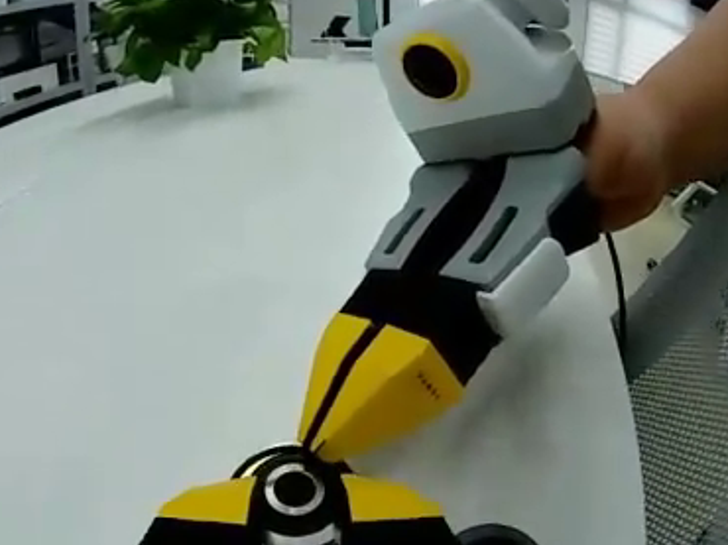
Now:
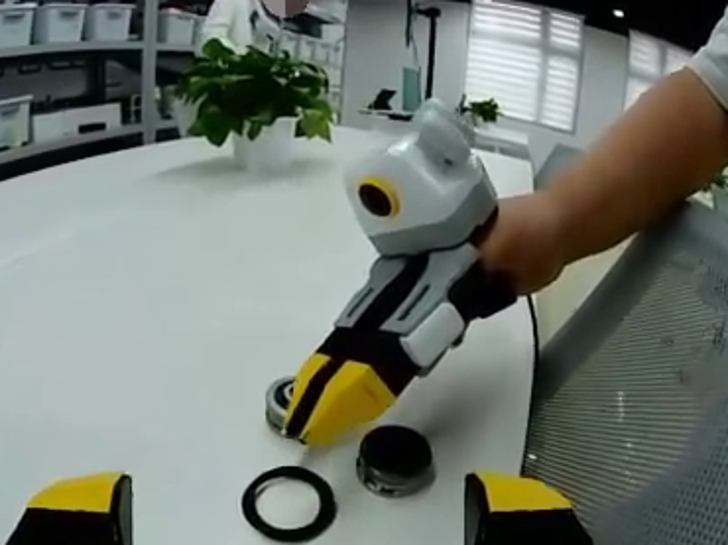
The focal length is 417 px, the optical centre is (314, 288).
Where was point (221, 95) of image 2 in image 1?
[150, 22]
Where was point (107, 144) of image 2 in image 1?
[42, 106]
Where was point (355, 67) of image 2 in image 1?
[302, 2]
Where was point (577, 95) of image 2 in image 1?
hidden
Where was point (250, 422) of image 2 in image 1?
hidden
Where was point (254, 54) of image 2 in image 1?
out of view
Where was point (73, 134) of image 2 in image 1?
[9, 103]
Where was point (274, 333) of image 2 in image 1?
[237, 335]
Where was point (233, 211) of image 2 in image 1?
[171, 154]
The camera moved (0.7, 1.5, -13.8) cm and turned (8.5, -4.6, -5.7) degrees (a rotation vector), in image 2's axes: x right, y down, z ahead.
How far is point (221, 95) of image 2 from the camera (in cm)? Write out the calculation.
Match in image 1: (150, 22)
Lens distortion: too large to triangulate
Depth: about 79.6 cm
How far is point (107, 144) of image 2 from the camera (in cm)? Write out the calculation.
Match in image 1: (42, 106)
Lens distortion: too large to triangulate
Depth: about 253.6 cm
